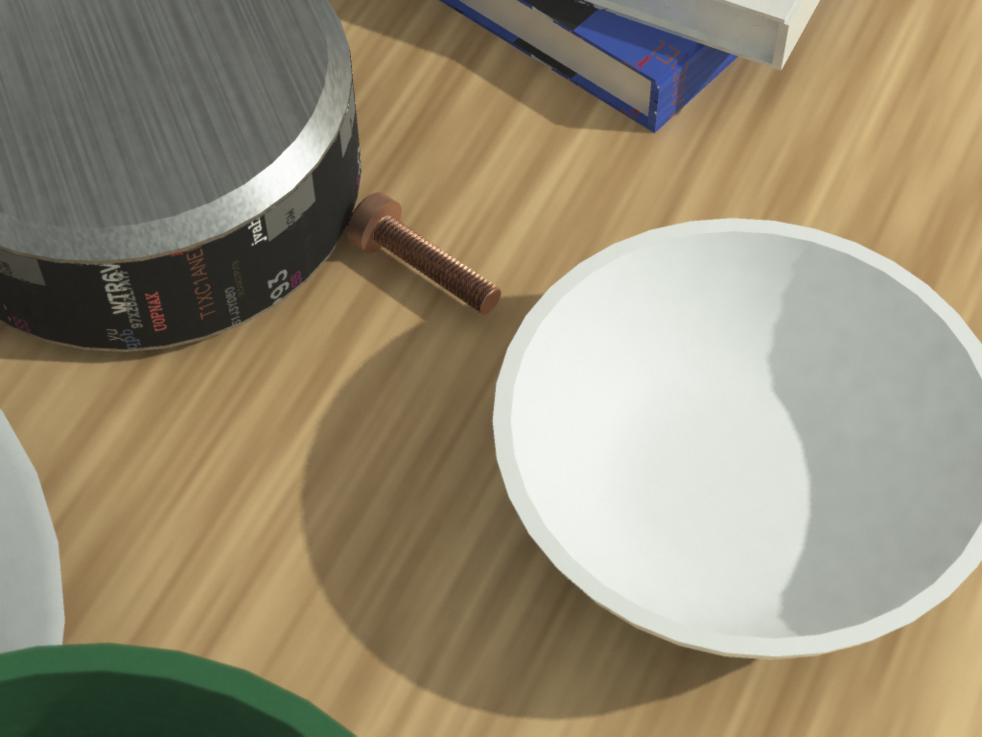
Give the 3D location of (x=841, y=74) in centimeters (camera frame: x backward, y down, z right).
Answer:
(-37.5, -6.1, 7.3)

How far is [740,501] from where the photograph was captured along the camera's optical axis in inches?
12.28

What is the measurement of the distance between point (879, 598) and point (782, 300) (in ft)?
0.197

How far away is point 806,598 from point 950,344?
50 mm

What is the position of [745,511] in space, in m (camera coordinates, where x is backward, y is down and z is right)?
(-0.311, 0.025, 0.044)

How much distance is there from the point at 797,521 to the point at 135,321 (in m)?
0.122

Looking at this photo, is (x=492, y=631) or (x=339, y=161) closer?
(x=492, y=631)

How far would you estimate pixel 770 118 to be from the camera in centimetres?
36.8

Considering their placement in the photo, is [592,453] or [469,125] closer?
[592,453]

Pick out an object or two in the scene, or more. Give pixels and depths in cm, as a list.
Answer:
- bowl [747, 438]: 31.9 cm

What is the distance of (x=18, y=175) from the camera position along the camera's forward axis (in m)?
0.315

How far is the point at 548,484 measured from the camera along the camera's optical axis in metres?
0.303

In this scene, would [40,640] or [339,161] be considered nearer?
[40,640]

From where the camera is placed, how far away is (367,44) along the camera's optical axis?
381mm

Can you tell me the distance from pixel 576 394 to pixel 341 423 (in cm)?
4.4

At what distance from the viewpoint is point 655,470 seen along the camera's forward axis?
316 millimetres

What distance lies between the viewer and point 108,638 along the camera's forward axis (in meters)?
0.302

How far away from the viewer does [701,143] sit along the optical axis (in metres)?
0.364
